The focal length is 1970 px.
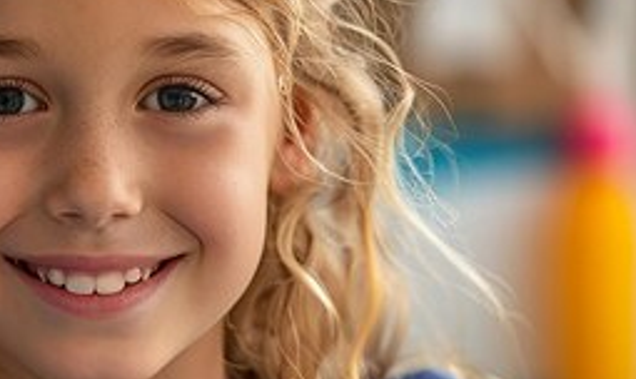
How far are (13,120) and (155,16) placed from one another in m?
0.08

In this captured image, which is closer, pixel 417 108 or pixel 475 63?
pixel 417 108

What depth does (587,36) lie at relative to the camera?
294 centimetres

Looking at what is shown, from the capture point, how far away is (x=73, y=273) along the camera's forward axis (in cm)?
89

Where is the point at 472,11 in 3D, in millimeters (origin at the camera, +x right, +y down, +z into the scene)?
(222, -257, 2871)

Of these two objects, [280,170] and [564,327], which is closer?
[280,170]

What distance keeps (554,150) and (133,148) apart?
6.36ft

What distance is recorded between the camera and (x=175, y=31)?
0.89m

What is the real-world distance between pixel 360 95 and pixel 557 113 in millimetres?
1879

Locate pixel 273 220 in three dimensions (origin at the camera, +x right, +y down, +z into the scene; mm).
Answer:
(-23, 16, 1006)

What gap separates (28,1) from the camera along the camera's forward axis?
0.87 meters

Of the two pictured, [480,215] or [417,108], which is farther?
[480,215]

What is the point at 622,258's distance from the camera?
102 inches

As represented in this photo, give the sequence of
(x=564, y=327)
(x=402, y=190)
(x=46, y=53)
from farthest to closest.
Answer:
1. (x=564, y=327)
2. (x=402, y=190)
3. (x=46, y=53)

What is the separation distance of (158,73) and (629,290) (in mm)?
1788

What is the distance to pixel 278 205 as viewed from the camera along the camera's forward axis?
3.30ft

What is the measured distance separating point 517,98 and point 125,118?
79.2 inches

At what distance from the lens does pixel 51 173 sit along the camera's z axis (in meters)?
0.87

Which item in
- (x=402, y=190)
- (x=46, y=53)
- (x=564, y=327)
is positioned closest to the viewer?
(x=46, y=53)

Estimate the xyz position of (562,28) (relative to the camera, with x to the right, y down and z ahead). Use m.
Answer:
(0.36, -0.23, 2.91)

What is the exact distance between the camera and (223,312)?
936mm

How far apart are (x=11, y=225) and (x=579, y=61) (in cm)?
208

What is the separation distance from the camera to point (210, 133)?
905 mm
